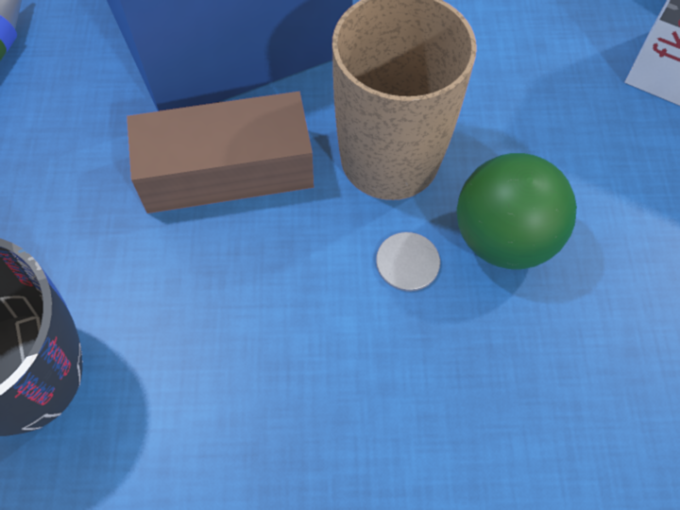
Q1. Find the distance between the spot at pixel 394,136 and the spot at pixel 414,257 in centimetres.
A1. 4.9

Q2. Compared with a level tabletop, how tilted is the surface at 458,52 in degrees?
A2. 89

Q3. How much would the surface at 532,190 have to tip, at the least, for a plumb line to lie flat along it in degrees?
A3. 81

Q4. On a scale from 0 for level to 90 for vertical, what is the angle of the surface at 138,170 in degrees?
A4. 0

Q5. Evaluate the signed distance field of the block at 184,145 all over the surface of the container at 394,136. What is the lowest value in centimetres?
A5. 1.0

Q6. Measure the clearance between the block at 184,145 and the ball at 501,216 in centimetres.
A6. 5.3

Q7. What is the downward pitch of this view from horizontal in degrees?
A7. 64

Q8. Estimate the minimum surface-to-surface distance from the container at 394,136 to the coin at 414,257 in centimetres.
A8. 1.5

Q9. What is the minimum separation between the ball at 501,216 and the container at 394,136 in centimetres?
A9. 1.3

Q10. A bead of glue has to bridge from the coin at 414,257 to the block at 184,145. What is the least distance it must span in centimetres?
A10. 3.5

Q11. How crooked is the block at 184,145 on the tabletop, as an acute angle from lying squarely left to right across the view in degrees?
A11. 11

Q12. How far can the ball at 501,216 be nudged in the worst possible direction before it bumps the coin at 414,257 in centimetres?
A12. 1.1

